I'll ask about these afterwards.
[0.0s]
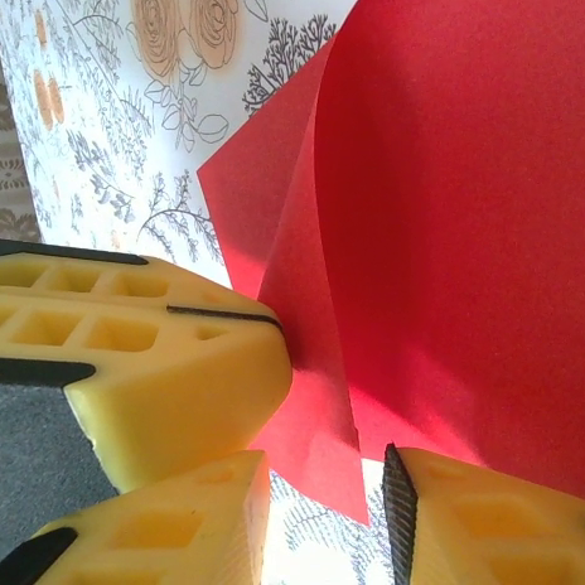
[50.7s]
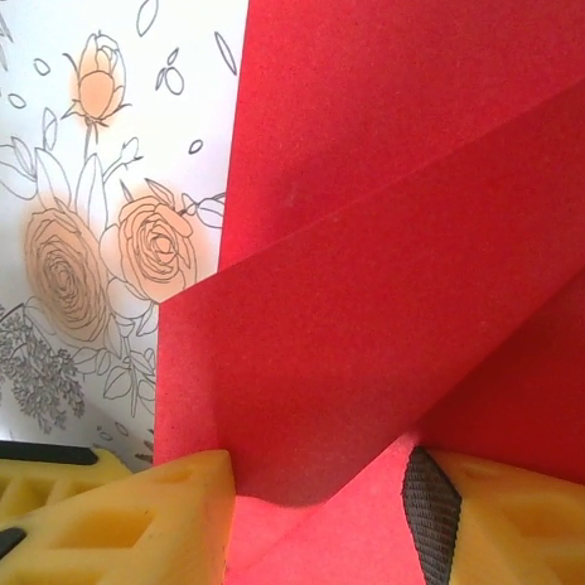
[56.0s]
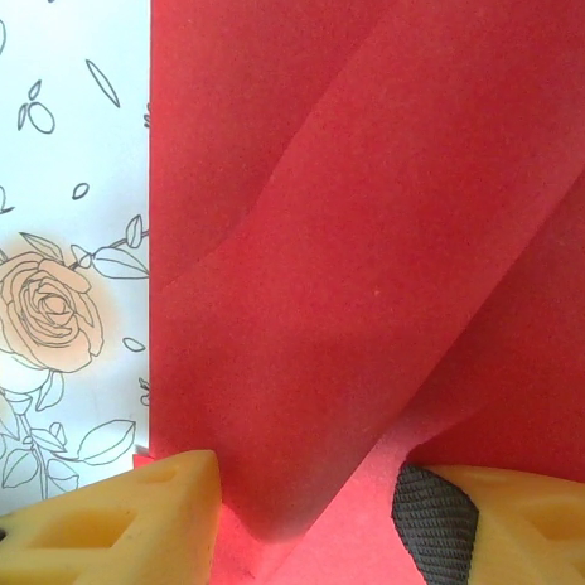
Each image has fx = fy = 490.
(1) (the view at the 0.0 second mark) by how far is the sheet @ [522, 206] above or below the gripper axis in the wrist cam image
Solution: up 50 millimeters
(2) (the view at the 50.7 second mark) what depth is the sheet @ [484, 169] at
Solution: 62 millimeters
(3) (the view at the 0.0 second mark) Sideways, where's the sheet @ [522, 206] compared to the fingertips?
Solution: right 30 millimeters
